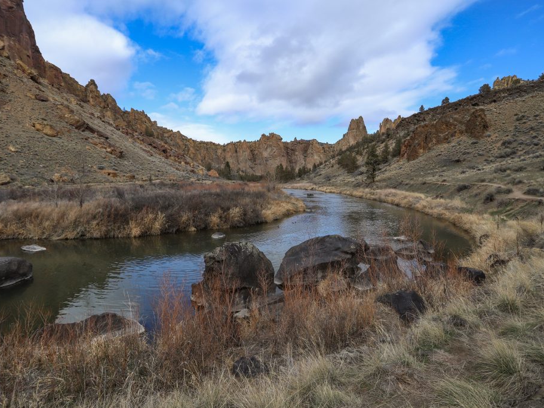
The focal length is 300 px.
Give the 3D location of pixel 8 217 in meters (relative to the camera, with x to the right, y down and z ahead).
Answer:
(-13.72, 0.69, 15.25)

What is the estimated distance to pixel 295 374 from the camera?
12.0 ft

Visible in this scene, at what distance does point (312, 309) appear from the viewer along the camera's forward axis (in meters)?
5.49

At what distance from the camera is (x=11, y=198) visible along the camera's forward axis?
64.3 ft

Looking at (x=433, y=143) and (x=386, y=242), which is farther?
(x=433, y=143)

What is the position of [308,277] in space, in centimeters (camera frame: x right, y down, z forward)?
(107, 217, 877)

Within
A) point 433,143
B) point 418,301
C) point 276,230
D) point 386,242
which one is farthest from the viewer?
point 433,143

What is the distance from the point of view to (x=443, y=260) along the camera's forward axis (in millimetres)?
11740

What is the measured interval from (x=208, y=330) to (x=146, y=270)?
289 inches

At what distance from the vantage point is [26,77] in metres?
48.6

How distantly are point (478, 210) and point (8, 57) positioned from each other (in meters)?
70.0

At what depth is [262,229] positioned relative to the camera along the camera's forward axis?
19618mm

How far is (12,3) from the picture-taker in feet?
188

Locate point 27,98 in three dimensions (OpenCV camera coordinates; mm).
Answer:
(-36111, -15492, 43207)

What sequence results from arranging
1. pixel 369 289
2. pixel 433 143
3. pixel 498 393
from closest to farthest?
pixel 498 393, pixel 369 289, pixel 433 143

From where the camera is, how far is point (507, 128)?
45.1m

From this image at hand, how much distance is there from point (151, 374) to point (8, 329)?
5.14m

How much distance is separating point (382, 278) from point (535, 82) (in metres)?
79.1

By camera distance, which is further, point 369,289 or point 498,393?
point 369,289

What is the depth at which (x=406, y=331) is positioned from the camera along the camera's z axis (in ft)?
15.9

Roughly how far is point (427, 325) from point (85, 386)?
465 centimetres

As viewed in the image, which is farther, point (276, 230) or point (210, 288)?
point (276, 230)

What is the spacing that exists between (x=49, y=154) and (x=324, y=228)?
34733mm
